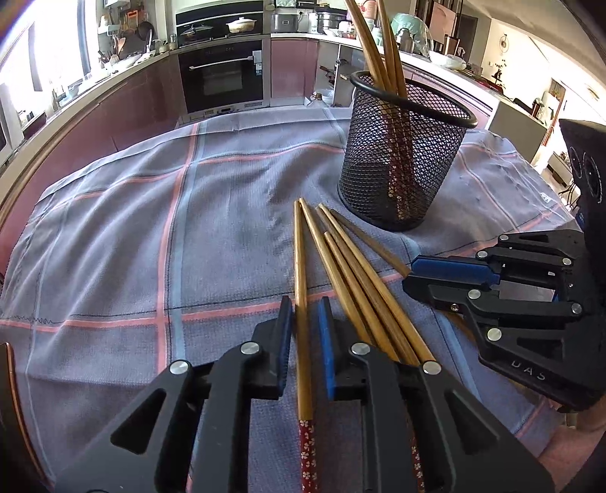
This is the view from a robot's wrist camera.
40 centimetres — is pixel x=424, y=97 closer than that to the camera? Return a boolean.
true
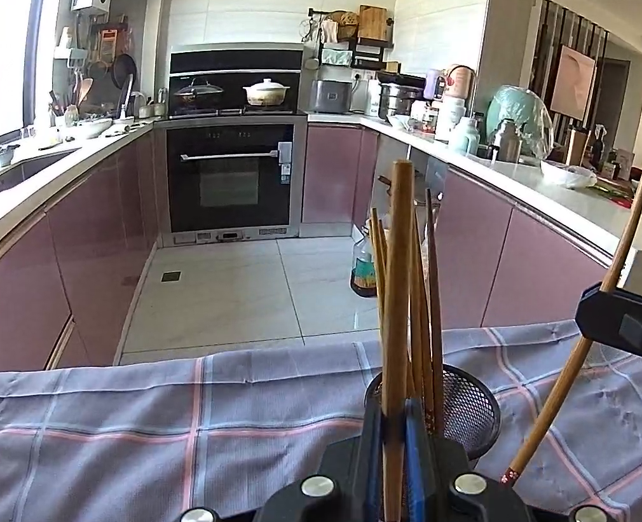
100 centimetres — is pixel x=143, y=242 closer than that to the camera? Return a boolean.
false
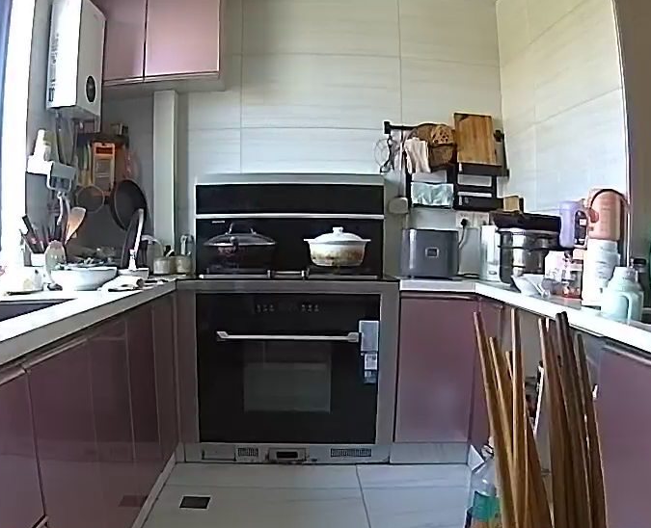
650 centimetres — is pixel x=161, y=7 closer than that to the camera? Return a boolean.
true
